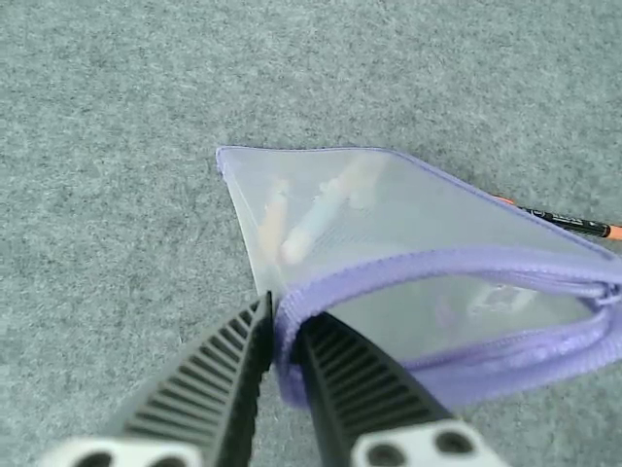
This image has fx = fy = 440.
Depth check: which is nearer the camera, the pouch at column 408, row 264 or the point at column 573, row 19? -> The pouch at column 408, row 264
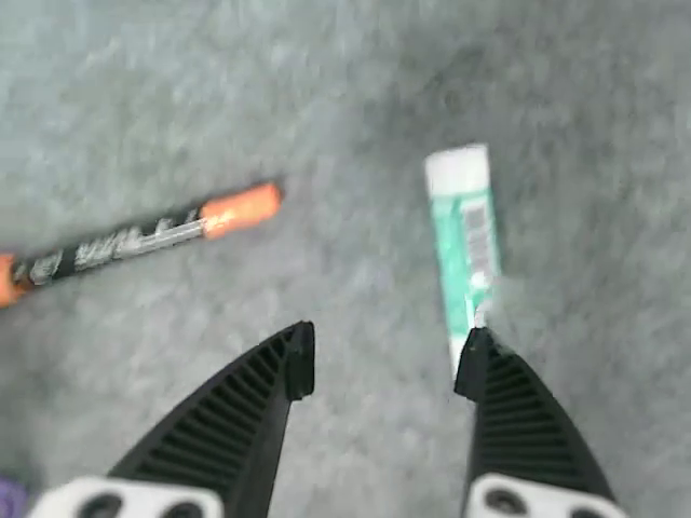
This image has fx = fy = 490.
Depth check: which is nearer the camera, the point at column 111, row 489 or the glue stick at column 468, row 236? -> The point at column 111, row 489
